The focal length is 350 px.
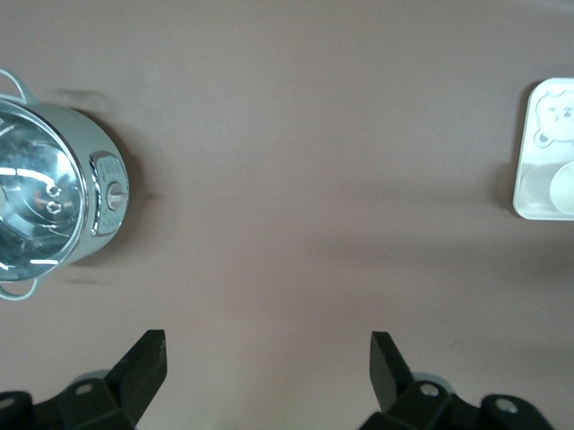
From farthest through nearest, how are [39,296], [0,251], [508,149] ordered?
[39,296]
[508,149]
[0,251]

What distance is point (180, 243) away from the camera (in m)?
0.595

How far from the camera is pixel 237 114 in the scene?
1.813 ft

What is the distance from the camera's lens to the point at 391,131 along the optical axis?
1.826ft

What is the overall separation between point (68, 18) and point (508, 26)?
672mm

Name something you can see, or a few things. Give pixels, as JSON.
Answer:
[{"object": "glass lid", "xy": [54, 196]}]

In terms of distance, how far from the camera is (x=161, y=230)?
1.939ft

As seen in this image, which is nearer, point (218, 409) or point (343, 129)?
point (343, 129)

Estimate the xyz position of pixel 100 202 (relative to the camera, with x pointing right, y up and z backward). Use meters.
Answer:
(-0.255, 0.022, -0.466)

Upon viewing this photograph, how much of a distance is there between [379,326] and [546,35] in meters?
0.536

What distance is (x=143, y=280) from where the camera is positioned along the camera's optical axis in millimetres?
609

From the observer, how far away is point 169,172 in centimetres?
57.2

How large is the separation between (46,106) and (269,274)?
16.22 inches

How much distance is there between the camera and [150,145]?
1.848ft

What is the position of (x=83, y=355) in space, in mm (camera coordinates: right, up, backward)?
(-381, -253, -638)

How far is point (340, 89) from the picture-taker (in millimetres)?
544

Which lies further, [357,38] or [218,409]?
[218,409]

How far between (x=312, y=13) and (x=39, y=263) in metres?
0.540
